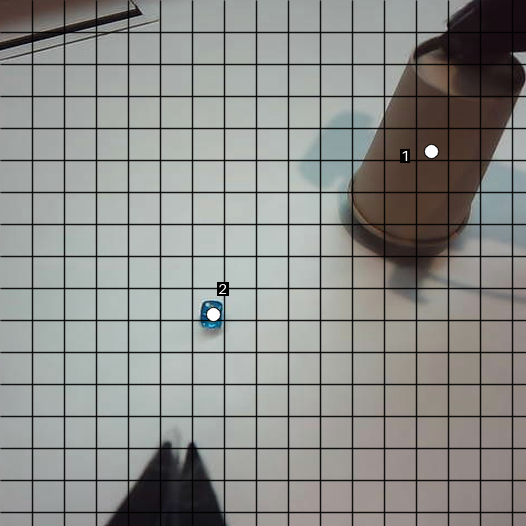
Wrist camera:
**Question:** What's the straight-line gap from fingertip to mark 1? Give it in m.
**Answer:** 0.216 metres

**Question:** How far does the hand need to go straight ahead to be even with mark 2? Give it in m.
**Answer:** 0.156 metres

